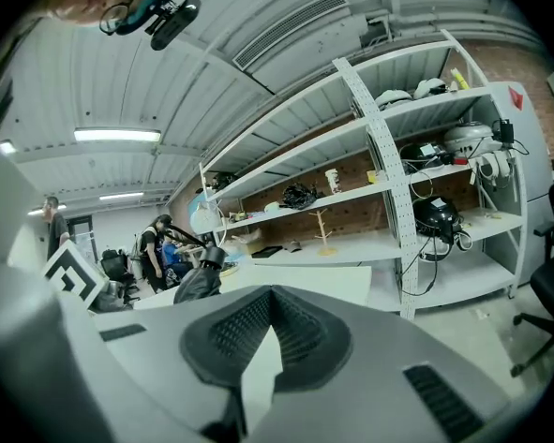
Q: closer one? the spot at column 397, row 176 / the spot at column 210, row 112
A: The closer one is the spot at column 397, row 176.
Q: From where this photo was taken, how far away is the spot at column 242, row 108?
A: Depth: 6.3 feet.
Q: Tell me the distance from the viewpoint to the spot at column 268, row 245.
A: Roughly 6.9 feet from the viewpoint.
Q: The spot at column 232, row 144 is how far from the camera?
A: 4.4 feet, roughly.
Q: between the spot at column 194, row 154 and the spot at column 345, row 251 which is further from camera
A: It's the spot at column 194, row 154.
